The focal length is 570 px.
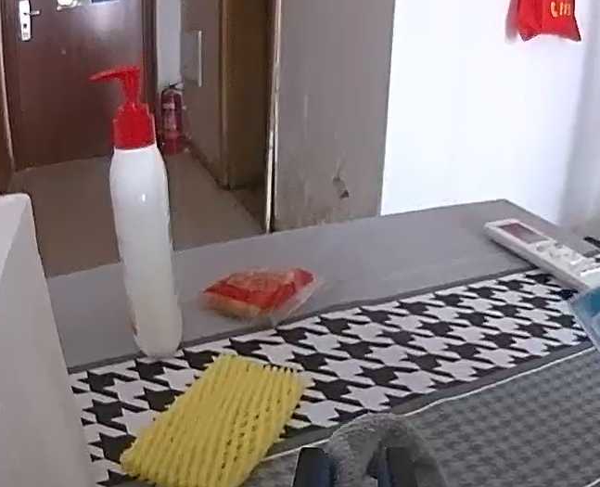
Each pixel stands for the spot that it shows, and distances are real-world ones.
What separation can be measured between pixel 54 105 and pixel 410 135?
2.824m

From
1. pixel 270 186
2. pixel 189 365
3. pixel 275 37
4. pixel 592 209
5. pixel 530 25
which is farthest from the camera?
pixel 270 186

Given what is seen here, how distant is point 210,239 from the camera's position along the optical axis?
2437mm

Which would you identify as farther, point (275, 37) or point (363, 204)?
point (275, 37)

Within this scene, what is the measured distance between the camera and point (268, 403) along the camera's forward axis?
13.31 inches

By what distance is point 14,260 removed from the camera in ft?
0.617

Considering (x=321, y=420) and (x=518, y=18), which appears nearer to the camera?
(x=321, y=420)

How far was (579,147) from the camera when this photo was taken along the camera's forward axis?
1.763 metres

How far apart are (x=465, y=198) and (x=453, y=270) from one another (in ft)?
3.928

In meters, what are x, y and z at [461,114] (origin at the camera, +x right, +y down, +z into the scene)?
(0.442, -0.369, 1.529)

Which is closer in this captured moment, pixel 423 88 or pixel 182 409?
pixel 182 409

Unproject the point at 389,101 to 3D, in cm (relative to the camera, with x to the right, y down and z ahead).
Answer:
(22.6, -37.0, 143.5)

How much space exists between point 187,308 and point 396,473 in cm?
37.0

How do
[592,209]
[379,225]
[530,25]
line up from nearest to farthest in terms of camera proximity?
1. [379,225]
2. [530,25]
3. [592,209]

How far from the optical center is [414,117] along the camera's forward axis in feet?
4.857

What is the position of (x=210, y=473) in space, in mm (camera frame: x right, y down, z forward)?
(-49, 119, 280)

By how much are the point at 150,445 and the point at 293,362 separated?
0.126 meters

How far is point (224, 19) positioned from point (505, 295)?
8.213 ft

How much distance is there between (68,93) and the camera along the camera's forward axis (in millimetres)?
3479

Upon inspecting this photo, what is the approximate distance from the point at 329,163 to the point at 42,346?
5.383ft

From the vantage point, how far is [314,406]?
1.144 feet

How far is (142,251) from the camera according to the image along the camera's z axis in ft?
1.190

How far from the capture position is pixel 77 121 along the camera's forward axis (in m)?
3.575
